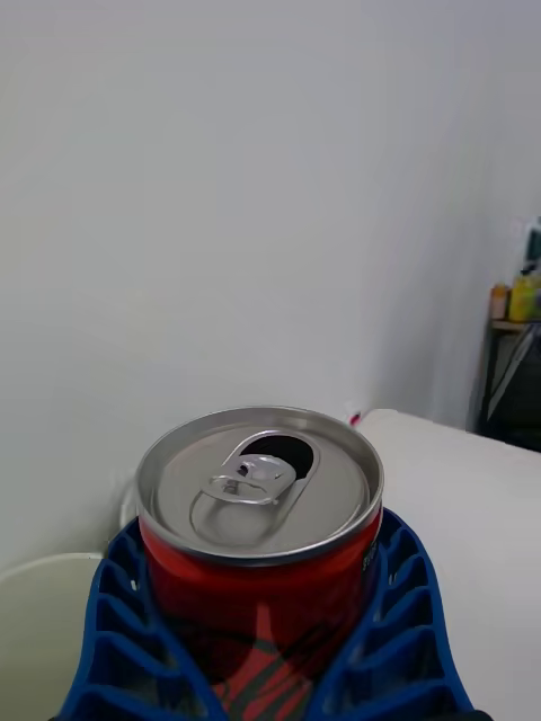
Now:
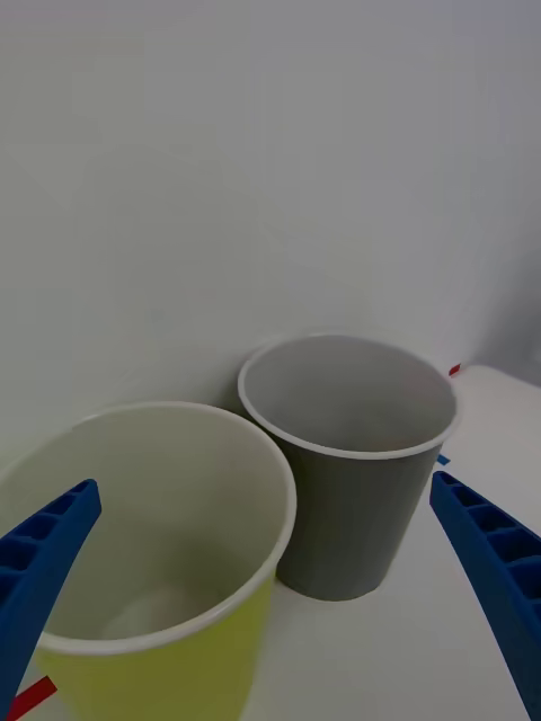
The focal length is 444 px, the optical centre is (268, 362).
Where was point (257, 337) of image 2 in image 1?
[130, 464]
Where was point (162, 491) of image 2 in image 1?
[52, 644]
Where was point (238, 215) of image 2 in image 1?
[83, 371]
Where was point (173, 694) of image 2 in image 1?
out of view
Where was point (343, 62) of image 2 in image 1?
[160, 219]
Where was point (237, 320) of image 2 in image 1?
[104, 457]
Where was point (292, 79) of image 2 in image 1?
[111, 247]
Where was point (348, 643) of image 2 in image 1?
out of view
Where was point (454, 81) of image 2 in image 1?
[275, 200]
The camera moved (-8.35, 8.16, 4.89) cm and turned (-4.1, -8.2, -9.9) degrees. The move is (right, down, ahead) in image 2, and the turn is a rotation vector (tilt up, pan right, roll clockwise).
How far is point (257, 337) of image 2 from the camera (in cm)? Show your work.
In image 1: (130, 464)
Lens distortion: small
Corrected for the turn = (130, 464) rotated by (4.1, 8.2, 9.9) degrees = (186, 410)
Disparity in y = 410 - 337 = 73 px
Pixels from centre = 410 - 362 = 48 px
Depth = (focal length * move down - pixels from centre * move ahead) / disparity = (444 * 8.16 - 48 * 4.89) / 73 = (3623.04 - 234.72) / 73 = 3388.32 / 73 = 46.4 cm
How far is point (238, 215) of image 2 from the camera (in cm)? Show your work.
In image 1: (83, 371)
Lens distortion: small
Corrected for the turn = (83, 371) rotated by (4.1, 8.2, 9.9) degrees = (157, 314)
Disparity in y = 314 - 215 = 99 px
Pixels from centre = 314 - 362 = -48 px
Depth = (focal length * move down - pixels from centre * move ahead) / disparity = (444 * 8.16 - (-48) * 4.89) / 99 = (3623.04 - (-234.72)) / 99 = 3857.76 / 99 = 39.0 cm
